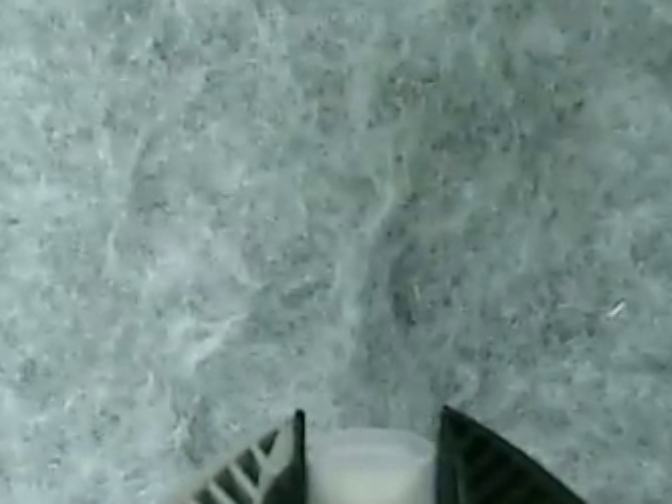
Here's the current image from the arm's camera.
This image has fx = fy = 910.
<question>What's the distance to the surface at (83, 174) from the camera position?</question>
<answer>163 millimeters.</answer>
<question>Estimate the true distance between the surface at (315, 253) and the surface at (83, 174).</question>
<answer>42 millimeters.</answer>
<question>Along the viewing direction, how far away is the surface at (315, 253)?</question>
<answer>157 millimeters.</answer>
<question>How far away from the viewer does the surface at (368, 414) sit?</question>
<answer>156 millimeters.</answer>
